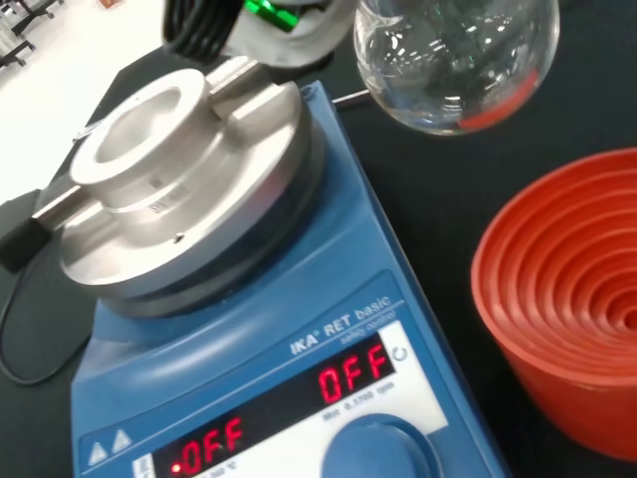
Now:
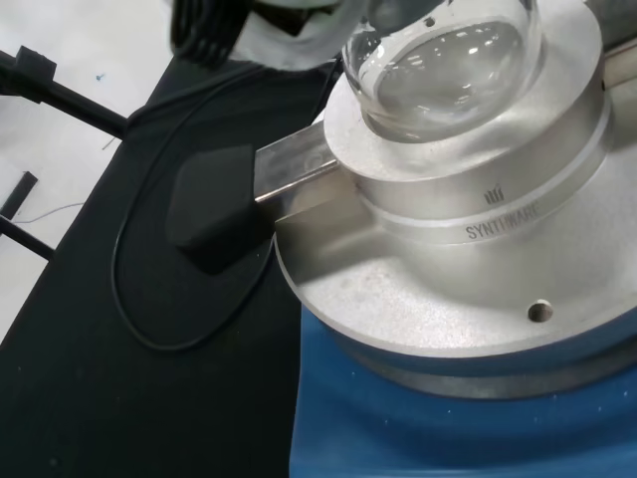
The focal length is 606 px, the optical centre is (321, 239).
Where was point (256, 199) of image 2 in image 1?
[33, 216]
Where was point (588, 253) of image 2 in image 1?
[208, 205]
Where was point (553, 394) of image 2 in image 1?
[219, 299]
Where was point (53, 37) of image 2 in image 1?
out of view
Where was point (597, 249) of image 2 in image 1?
[212, 201]
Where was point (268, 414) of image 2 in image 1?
hidden
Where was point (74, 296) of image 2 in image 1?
out of view
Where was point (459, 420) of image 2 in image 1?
[169, 329]
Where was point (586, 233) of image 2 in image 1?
[210, 195]
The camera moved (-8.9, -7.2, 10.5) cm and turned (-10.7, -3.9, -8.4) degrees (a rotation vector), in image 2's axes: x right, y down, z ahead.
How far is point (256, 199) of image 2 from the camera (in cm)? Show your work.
Same point in image 1: (33, 216)
Lens distortion: small
Without the rotation = (33, 216) rotated by (10.7, 3.9, 8.4) degrees = (89, 64)
Disparity in x = 89 - 256 = -167 px
Pixels from centre = 89 - 321 = -232 px
Depth = (focal length * move right - pixels from centre * move ahead) / disparity = (606 * (-8.9) - (-232) * 10.5) / (-167) = (-5393.4 - (-2436)) / (-167) = -2957.4 / (-167) = 17.7 cm
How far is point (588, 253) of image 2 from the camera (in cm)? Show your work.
Same point in image 1: (208, 205)
Lens distortion: small
Without the rotation = (208, 205) rotated by (10.7, 3.9, 8.4) degrees = (262, 77)
Disparity in x = 262 - 588 = -326 px
Pixels from centre = 262 - 321 = -59 px
Depth = (focal length * move right - pixels from centre * move ahead) / disparity = (606 * (-8.9) - (-59) * 10.5) / (-326) = (-5393.4 - (-619.5)) / (-326) = -4773.9 / (-326) = 14.6 cm
